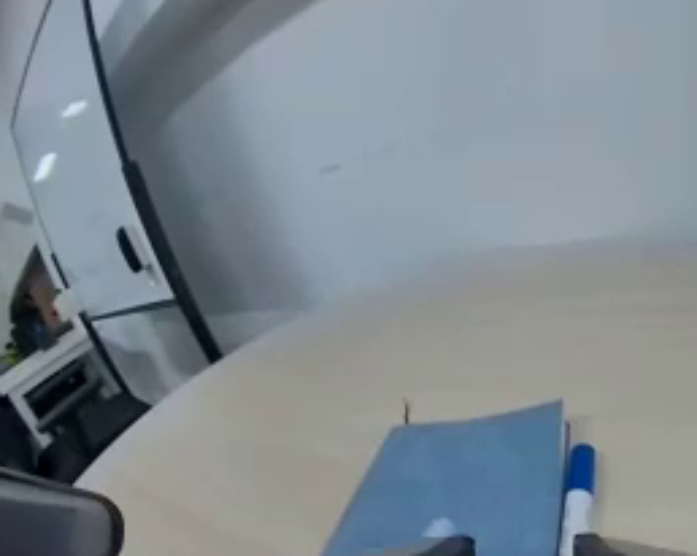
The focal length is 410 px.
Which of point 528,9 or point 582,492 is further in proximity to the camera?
point 528,9

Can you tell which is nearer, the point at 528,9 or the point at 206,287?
the point at 528,9

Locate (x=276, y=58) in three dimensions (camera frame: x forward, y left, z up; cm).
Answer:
(100.6, 19.8, 52.6)

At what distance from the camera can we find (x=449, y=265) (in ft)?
2.652

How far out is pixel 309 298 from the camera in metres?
1.263

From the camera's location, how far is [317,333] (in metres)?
0.704

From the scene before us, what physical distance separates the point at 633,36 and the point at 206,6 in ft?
3.456

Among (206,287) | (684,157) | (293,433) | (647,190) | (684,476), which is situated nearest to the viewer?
(684,476)

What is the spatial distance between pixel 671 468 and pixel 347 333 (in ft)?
1.668

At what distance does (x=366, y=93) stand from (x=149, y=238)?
59.9cm

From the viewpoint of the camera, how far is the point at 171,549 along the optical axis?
0.328m

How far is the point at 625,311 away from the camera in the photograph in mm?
367

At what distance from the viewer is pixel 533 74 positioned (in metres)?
0.624

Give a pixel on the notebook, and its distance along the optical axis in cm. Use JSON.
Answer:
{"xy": [506, 522], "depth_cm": 19.4}

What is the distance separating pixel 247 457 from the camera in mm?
420

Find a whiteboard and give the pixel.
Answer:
(95,155)

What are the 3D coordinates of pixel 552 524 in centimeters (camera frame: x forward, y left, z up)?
(17.6, -10.1, -13.5)

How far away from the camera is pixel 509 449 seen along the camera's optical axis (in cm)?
24.5

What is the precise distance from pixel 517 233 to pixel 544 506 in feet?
2.099
